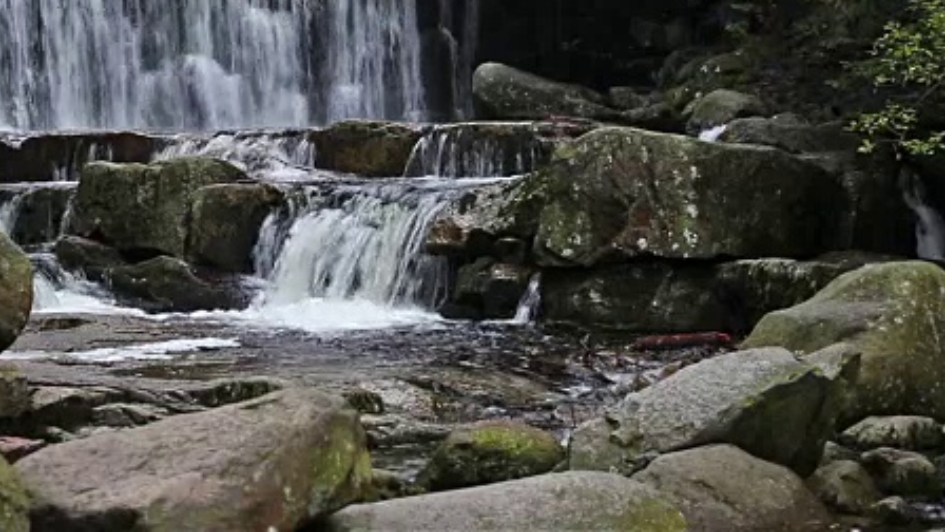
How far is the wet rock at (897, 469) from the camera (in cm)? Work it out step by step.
Edge pixels: (861, 465), (941, 474)
Actual size ≈ 38.9 cm
Apparent size = √((941 − 861)² + (474 − 465)²) = 81 px
Focal length ≈ 1460 px
Depth = focal length × actual size / apparent size = 1460 × 38.9 / 81 = 701.2 cm
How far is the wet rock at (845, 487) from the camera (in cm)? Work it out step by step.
Edge pixels: (823, 463), (867, 511)
Actual size ≈ 30.7 cm
Apparent size = √((867 − 823)² + (511 − 463)²) = 65 px
Depth = focal length × actual size / apparent size = 1460 × 30.7 / 65 = 689.6 cm
